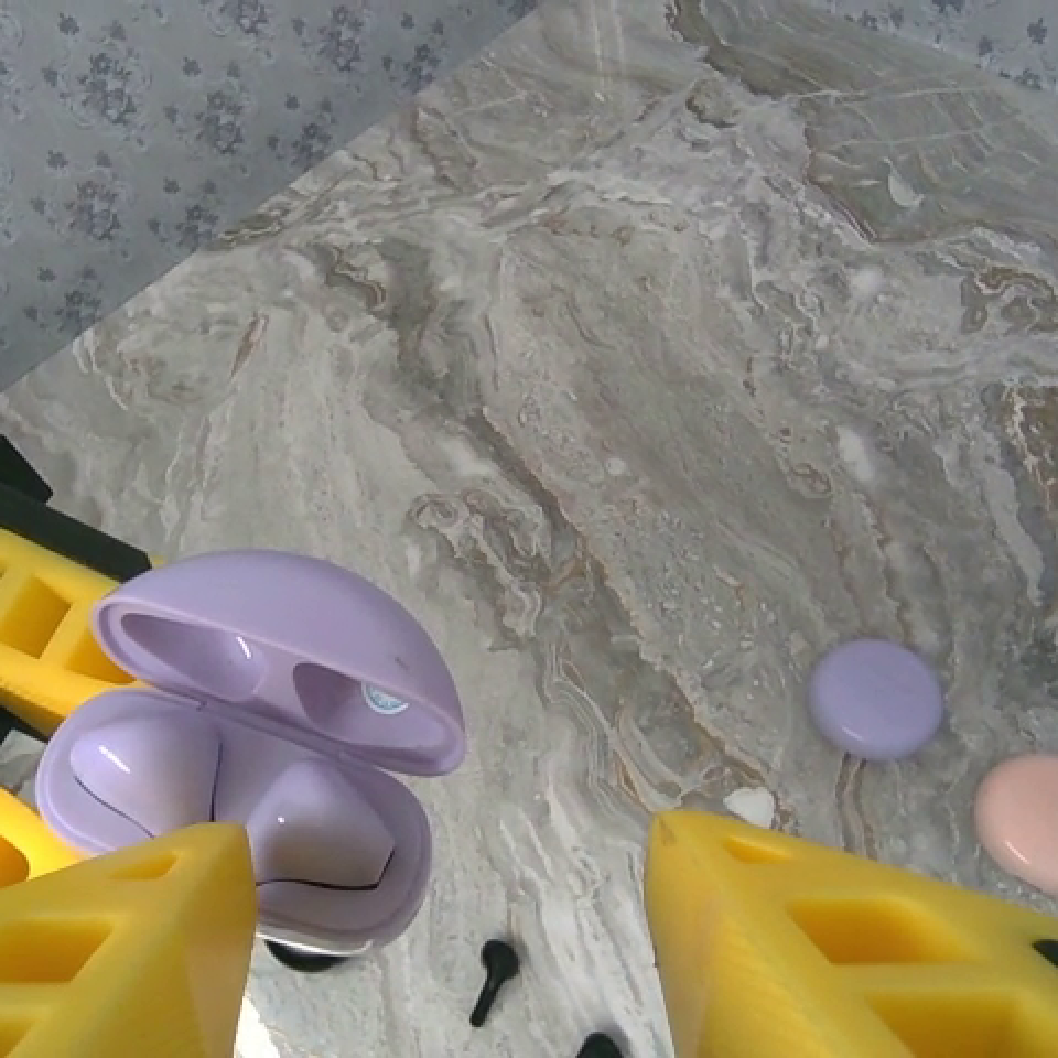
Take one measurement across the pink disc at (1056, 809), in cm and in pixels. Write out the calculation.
Actual size ~ 4.9 cm
Endpoints: (1056, 757), (1056, 895)
Size in pixels = 895 - 757 = 138 px
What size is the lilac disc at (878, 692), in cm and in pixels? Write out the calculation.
Actual size ~ 4.9 cm
Endpoints: (848, 753), (902, 646)
Size in pixels = sqrt((902 - 848)**2 + (753 - 646)**2) = 120 px
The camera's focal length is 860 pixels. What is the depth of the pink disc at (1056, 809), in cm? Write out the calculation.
Distance = focal length * actual size / size in pixels = 860 * 4.9 / 138 = 30.5 cm
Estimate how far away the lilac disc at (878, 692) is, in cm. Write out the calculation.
Distance = focal length * actual size / size in pixels = 860 * 4.9 / 120 = 35.1 cm
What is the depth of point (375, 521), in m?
0.47
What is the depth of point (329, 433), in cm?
51.0
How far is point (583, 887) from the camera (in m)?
0.35
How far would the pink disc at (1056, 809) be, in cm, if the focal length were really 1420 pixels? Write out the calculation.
Distance = focal length * actual size / size in pixels = 1420 * 4.9 / 138 = 50.4 cm
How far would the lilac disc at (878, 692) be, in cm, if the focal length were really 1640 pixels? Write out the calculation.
Distance = focal length * actual size / size in pixels = 1640 * 4.9 / 120 = 67.0 cm
